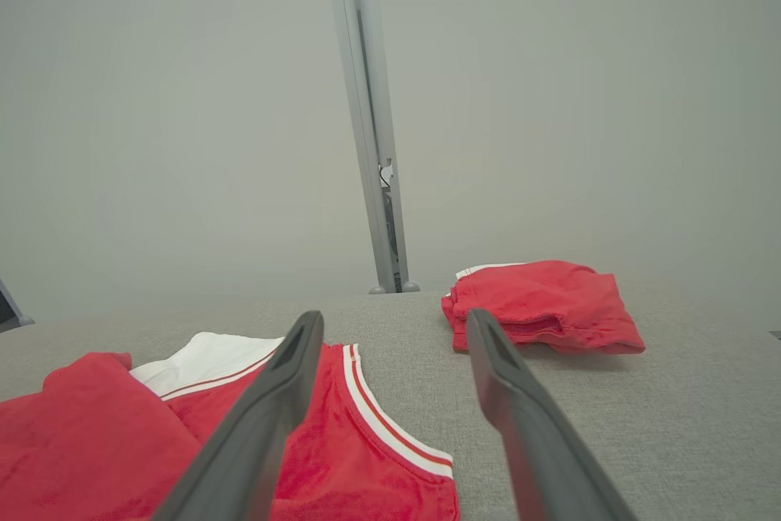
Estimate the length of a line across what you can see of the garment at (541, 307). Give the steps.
True span ≈ 15.7 cm
Opposite edges: (442, 307), (624, 307)
Span in pixels = 624 - 442 = 182 px
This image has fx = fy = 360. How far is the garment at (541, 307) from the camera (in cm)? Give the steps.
Depth = focal length * true span / span in pixels = 360 * 15.7 / 182 = 31.1 cm
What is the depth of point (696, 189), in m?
0.656
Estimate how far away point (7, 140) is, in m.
0.729
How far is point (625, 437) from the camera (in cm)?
23.4
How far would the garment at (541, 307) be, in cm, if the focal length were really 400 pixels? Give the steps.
Depth = focal length * true span / span in pixels = 400 * 15.7 / 182 = 34.5 cm
